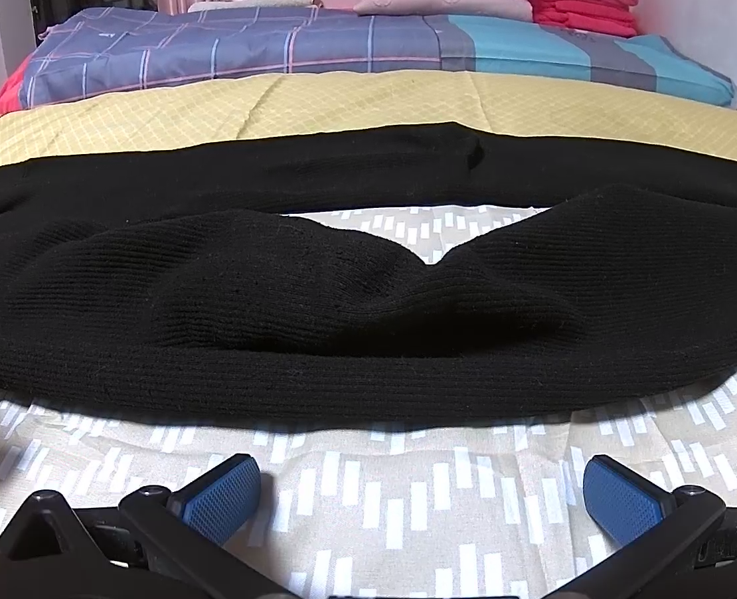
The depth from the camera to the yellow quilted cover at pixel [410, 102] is 463 mm.
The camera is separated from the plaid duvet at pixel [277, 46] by 935 mm.
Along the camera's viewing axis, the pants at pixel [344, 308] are 166 mm out.
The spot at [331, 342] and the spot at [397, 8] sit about 1294 mm from each other.
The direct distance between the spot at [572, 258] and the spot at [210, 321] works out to 143 mm.
